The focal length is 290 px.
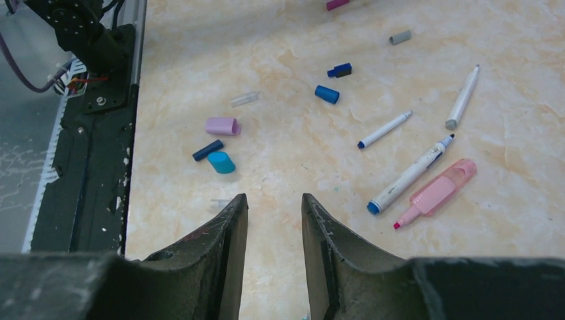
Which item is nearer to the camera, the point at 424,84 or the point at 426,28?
the point at 424,84

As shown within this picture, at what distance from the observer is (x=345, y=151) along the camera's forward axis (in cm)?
35.6

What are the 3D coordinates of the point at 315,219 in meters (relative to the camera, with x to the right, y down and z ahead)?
(0.012, 0.021, 0.107)

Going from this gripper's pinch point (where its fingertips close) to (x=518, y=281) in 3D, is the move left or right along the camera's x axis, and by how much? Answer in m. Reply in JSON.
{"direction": "right", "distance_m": 0.031}

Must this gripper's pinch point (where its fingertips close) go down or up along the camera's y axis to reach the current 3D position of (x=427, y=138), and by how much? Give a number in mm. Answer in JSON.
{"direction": "up", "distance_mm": 49}

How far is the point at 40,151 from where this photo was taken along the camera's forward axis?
420 mm

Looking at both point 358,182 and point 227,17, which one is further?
point 227,17

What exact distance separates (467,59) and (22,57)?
761 millimetres

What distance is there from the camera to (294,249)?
310mm

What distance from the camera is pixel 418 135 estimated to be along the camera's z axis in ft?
1.151

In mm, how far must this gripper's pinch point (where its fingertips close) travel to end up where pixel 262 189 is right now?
201

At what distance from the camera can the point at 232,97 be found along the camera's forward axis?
0.420 meters

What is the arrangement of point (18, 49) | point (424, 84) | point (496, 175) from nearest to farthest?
1. point (496, 175)
2. point (424, 84)
3. point (18, 49)

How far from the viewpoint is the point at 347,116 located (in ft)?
1.242

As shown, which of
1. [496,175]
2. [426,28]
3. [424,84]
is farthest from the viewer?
[426,28]

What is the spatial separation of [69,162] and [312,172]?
0.342 m

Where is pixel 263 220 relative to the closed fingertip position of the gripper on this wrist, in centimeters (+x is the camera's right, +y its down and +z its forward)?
(-1.8, 4.6, 18.1)

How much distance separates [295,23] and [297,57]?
8.0cm

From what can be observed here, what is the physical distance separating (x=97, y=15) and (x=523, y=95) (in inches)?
22.81

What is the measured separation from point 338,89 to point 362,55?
0.074m

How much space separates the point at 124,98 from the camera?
1.449ft

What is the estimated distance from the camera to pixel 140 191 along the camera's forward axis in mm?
371

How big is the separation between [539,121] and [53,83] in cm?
71.4

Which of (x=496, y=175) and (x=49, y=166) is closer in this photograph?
(x=496, y=175)

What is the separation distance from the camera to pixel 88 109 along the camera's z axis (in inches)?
17.32

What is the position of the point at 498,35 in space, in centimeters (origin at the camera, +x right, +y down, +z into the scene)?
(30.8, -18.1, 40.5)

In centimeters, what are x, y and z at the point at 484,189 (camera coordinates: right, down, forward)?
(21.9, 2.9, 31.0)
